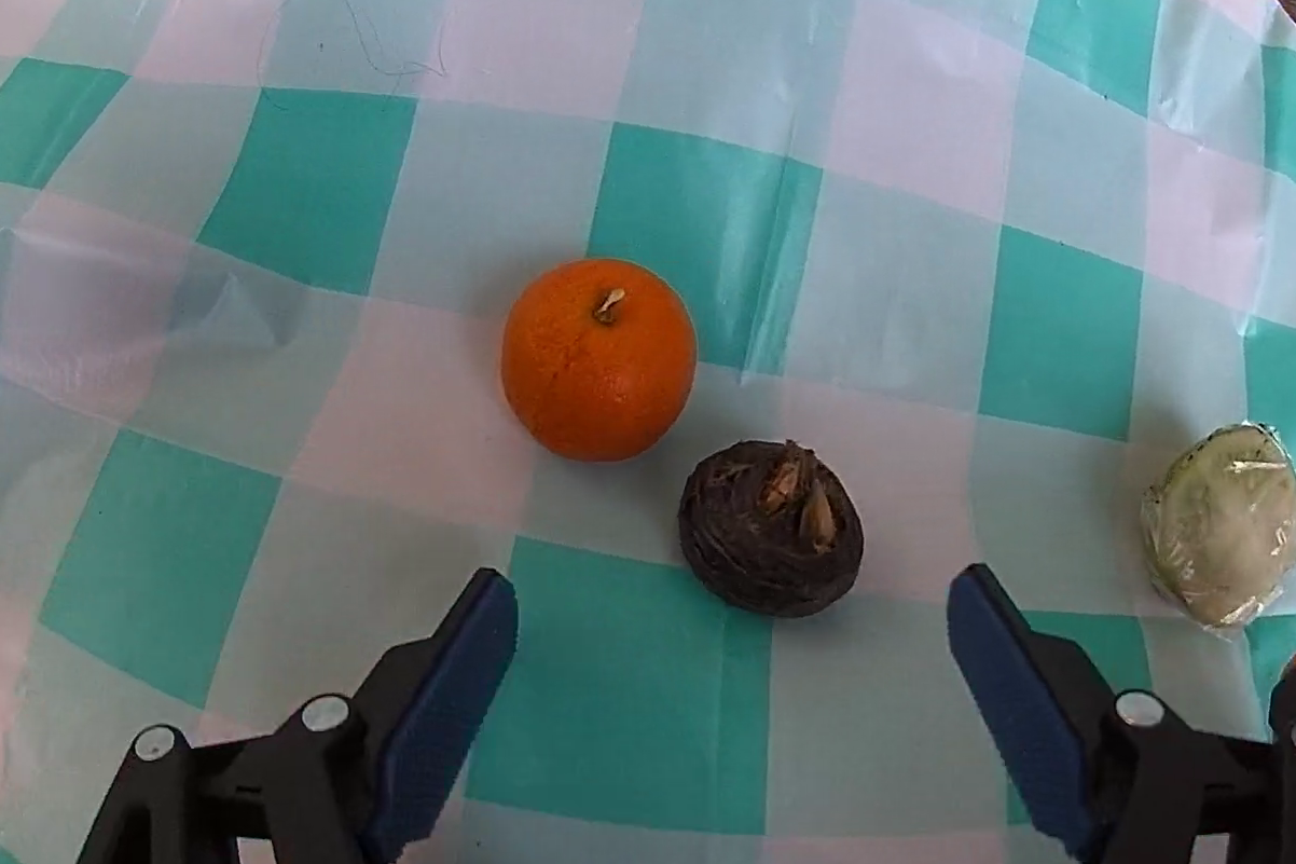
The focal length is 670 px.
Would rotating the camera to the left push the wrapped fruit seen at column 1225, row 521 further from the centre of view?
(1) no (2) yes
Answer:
2
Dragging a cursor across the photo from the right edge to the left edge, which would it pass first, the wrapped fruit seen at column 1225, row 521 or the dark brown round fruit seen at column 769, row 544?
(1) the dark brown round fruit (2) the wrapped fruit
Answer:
2
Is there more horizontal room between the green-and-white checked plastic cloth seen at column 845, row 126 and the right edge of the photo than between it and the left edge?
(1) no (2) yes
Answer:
1
